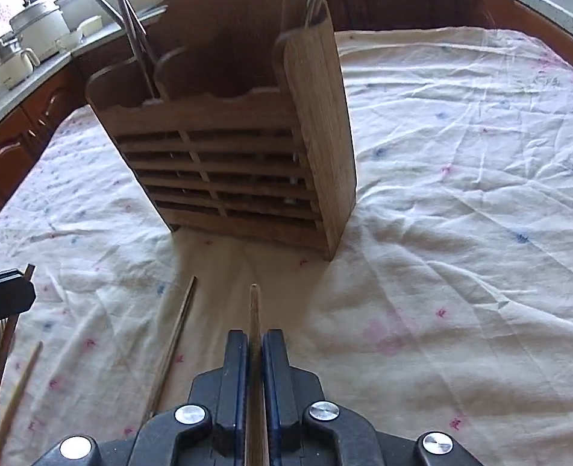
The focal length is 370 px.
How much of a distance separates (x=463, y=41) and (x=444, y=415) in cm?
44.2

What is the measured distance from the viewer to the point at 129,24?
8.70 inches

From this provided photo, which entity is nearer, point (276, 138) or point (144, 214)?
point (276, 138)

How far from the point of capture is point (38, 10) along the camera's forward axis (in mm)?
1226

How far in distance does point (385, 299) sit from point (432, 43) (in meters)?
0.370

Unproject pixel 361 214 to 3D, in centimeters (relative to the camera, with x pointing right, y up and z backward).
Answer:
(5.2, 1.3, -25.3)

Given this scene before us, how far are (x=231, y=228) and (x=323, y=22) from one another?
148 millimetres

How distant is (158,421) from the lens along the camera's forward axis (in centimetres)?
7.2

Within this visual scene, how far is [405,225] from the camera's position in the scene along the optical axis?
0.775 feet

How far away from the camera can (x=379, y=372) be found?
17.6 cm

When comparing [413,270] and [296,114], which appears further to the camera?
[413,270]

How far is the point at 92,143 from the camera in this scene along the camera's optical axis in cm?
48.0

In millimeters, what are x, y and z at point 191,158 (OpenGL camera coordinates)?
(-57, 45, -217)

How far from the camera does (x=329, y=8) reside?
1.014 meters

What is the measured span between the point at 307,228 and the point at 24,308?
164 millimetres

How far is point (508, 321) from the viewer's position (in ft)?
0.562

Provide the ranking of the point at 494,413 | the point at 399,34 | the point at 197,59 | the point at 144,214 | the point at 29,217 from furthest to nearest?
the point at 399,34 → the point at 29,217 → the point at 144,214 → the point at 197,59 → the point at 494,413

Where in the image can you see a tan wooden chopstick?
(256, 433)
